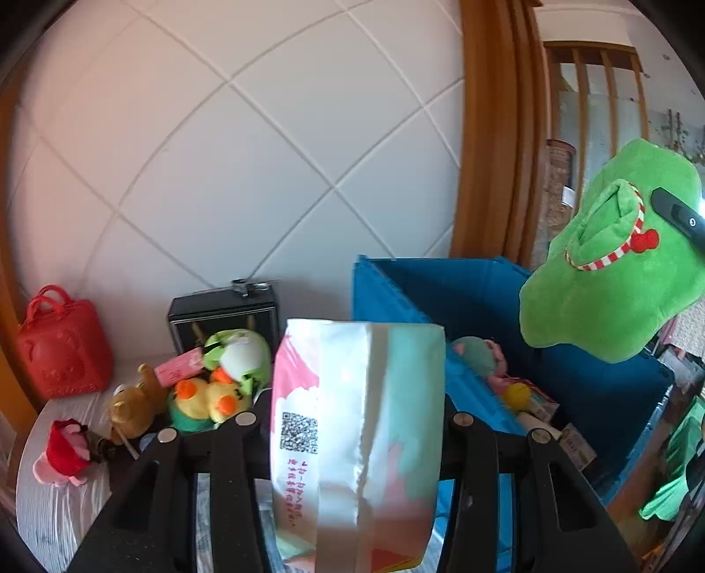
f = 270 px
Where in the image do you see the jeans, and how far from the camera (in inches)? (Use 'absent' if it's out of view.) absent
Locate the pastel foil pouch and estimate the distance from the camera (inches). (Use 'absent' if it's out of view.) [357, 441], 2.5 inches
